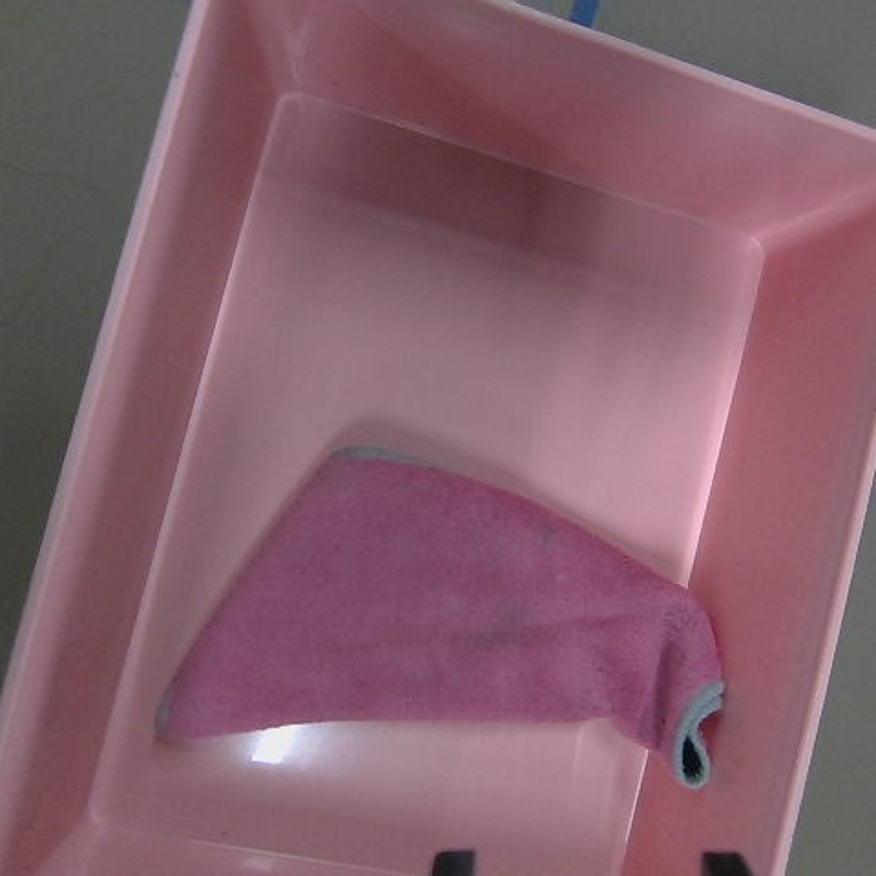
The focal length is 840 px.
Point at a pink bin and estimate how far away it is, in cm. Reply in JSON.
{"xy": [813, 457], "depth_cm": 31.3}
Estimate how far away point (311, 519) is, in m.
0.33
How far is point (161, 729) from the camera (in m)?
0.33
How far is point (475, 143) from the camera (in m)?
0.35
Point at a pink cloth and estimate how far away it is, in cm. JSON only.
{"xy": [442, 630], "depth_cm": 34.0}
